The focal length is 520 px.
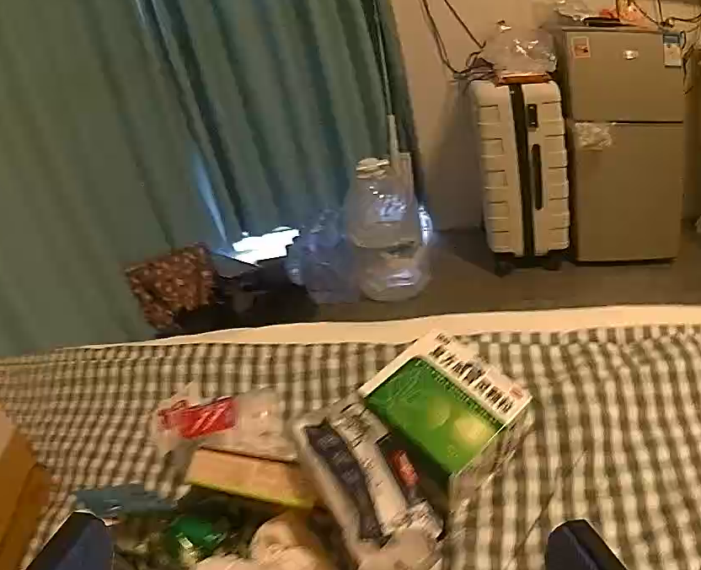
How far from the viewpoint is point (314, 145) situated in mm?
2093

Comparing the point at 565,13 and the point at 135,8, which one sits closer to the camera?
the point at 565,13

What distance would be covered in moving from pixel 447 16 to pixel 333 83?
0.518 m

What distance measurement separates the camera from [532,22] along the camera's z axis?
1627 mm

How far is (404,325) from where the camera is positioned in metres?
0.528

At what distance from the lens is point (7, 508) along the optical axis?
0.367 meters

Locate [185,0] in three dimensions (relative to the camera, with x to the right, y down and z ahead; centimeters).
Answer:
(-64.5, -118.7, 182.0)

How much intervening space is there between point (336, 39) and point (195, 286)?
1.087 meters

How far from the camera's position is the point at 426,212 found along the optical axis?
207.7 centimetres

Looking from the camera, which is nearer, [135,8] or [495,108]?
[495,108]

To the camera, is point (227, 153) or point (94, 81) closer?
point (94, 81)

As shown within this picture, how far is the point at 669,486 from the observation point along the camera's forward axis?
30.4 cm

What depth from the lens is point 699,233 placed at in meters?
1.702

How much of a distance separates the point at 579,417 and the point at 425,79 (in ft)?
5.624

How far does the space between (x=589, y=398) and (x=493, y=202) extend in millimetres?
1321

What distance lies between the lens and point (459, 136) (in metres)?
1.909

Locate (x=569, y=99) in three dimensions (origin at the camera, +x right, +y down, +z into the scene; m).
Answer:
(0.651, -0.579, 1.402)

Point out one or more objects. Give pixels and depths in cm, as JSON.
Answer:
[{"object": "green medicine box", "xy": [446, 413], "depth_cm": 31.8}]
